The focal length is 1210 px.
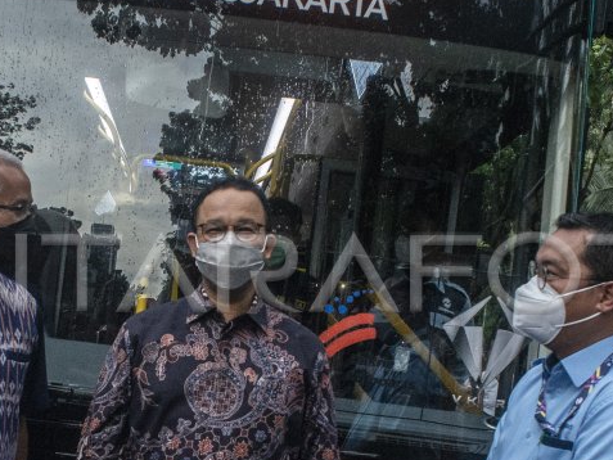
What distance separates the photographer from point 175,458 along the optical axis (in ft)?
9.61

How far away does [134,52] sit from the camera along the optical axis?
379cm

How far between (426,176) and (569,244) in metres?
1.04

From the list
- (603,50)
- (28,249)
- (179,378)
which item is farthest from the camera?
(603,50)

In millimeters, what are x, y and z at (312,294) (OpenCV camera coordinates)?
(20, 201, 3737)

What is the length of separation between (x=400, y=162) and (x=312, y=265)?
432 mm

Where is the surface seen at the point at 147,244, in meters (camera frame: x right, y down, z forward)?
(-0.49, 0.05, 3.73)

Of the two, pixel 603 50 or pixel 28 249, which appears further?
pixel 603 50

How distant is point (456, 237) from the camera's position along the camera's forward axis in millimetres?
3853

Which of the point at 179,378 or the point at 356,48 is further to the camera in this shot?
the point at 356,48

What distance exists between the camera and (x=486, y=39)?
153 inches

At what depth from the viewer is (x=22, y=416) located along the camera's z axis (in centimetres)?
342

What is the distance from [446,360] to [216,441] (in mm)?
1105

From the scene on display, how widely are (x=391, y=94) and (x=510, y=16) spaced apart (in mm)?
471

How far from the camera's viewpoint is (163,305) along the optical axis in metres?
3.09

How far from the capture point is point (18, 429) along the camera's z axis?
3.41m

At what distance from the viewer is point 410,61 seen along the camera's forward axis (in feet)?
12.6

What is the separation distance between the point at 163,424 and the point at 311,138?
1193 millimetres

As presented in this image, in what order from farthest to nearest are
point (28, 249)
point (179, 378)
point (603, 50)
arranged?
point (603, 50)
point (28, 249)
point (179, 378)

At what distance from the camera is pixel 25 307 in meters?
3.40

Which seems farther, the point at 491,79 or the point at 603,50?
the point at 603,50

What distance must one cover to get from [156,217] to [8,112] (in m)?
0.58

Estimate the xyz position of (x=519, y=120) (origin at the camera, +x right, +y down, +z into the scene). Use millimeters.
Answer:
(689, -354, 3928)
